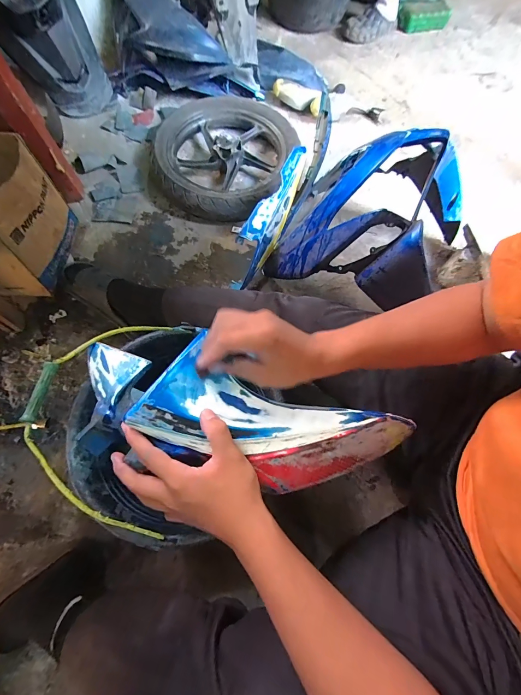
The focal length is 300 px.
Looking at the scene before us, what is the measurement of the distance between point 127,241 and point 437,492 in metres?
0.953

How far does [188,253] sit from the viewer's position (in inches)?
35.66

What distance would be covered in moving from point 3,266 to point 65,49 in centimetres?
89.0

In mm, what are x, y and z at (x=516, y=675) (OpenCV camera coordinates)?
(261, 335, 311)

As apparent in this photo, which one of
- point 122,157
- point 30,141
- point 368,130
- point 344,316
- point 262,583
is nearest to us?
point 262,583

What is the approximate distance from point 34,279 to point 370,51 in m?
1.617

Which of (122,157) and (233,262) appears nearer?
(233,262)

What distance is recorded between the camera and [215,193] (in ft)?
2.937

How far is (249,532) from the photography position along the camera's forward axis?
11.09 inches

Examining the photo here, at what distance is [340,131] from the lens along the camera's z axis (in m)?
1.126

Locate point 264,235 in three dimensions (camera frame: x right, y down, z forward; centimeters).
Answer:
(1.1, -28.8, 78.1)

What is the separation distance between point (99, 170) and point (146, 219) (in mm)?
263

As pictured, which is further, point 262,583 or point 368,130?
point 368,130

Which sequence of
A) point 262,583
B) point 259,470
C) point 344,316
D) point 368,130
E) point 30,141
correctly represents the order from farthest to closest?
point 368,130, point 30,141, point 344,316, point 259,470, point 262,583

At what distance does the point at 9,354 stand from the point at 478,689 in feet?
3.287

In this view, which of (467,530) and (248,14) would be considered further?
(248,14)

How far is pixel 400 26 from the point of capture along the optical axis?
1.355 m

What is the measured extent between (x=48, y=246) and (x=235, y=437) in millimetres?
677

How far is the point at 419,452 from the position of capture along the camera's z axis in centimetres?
45.9

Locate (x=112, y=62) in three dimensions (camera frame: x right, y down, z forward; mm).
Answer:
(-583, -1127, 1202)

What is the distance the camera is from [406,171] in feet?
2.660

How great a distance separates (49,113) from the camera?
979 millimetres

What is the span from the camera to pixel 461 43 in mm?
1237
